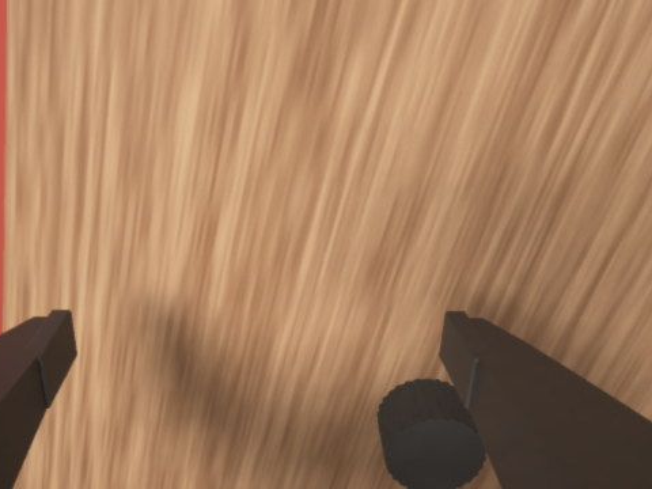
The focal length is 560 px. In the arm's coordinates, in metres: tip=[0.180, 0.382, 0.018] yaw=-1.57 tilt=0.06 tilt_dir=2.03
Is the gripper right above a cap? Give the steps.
Cap: pixel (429, 436)
Going straight down, the gripper lands at: (266, 257)
Error right in the image ≈ 0.054 m
Error up in the image ≈ -0.053 m
Image right, in the arm's axes = (cos(yaw), sin(yaw)) = (cos(-1.57), sin(-1.57)) = (0.001, -1.000)
Image up, in the arm's axes = (-sin(yaw), cos(yaw)) = (1.000, 0.001)
Move = error right * image right + error up * image up = 0.054 * (0.001, -1.000) + (-0.053) * (1.000, 0.001) = (-0.053, -0.054) m
New position = tip + move = (0.180, 0.382) + (-0.053, -0.054) = (0.127, 0.328) m
Length of the move = sqrt((-0.053)^2 + (-0.054)^2) = 0.076 m
Lined up (within 0.02 m)? 0.076 >= 0.02, so no
